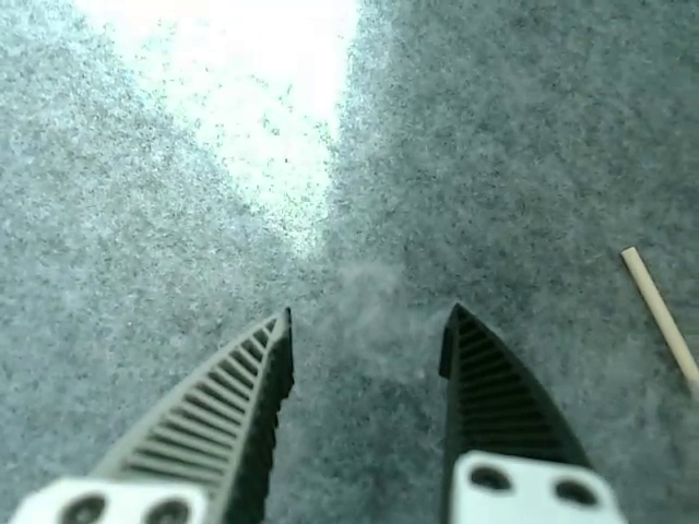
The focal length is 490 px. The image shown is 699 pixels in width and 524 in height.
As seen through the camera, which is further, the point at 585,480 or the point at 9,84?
the point at 9,84

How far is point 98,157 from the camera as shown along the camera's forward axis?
170mm

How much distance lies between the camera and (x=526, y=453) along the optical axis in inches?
3.25

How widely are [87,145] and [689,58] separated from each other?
237mm

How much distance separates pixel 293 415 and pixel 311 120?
10.4cm

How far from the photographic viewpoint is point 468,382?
4.03 inches

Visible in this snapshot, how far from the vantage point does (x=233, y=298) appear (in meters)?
0.167

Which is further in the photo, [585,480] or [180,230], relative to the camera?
[180,230]

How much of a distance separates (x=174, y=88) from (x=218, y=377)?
0.388ft

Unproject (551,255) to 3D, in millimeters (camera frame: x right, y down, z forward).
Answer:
(75, -4, 183)

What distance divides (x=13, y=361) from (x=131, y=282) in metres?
0.043

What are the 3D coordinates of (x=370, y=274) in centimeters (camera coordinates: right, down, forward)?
(0.8, 0.3, 17.4)

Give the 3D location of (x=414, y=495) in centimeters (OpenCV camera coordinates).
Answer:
(2.2, 7.7, 16.6)

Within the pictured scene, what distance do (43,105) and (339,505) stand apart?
0.169m

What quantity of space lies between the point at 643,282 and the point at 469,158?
80 mm

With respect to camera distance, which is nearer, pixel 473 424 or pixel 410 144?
pixel 473 424

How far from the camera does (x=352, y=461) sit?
0.165 metres

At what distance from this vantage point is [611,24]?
20.0 cm

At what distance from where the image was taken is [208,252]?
0.168 metres

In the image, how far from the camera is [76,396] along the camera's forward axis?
6.20 inches

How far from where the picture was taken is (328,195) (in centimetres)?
17.6
